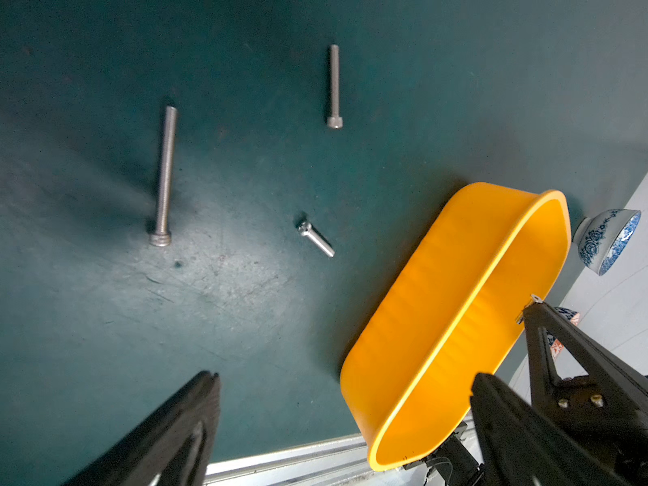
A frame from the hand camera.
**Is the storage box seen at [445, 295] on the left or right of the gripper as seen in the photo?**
right

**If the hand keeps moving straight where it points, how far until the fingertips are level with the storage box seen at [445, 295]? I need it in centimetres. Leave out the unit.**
8.7

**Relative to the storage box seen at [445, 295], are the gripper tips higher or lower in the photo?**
lower

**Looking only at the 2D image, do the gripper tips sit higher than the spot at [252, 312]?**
no

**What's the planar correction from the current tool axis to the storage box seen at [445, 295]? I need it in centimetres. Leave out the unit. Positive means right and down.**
[6.7, 3.0]

